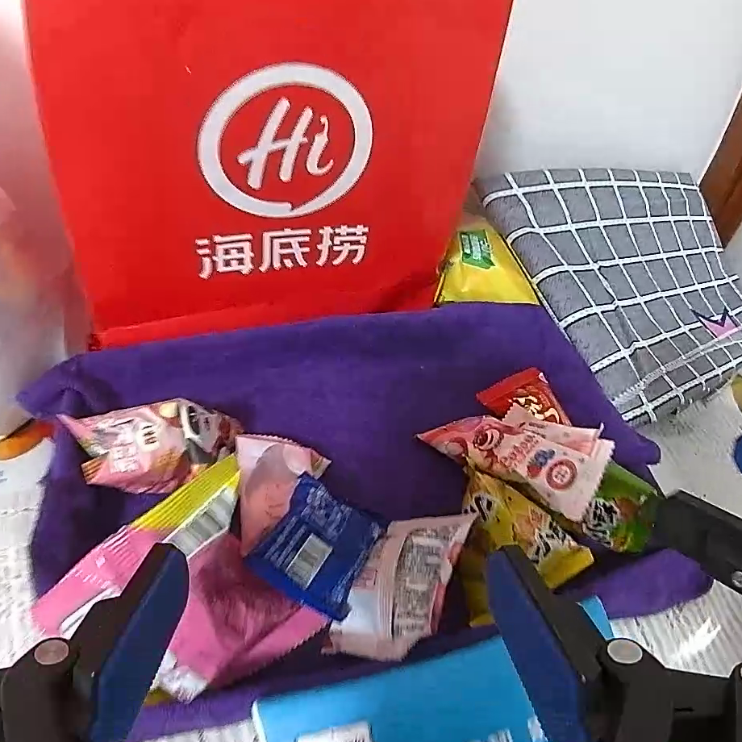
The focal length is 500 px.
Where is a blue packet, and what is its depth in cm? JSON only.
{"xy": [310, 544], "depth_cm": 21.7}
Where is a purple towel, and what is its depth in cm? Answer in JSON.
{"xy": [347, 379], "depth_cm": 31.9}
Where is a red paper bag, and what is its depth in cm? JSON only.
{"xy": [266, 129], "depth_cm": 19.9}
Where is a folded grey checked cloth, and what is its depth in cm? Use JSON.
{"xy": [629, 274], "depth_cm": 37.2}
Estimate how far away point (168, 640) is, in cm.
9.6
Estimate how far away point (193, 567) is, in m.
0.17
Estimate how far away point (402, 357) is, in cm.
32.8
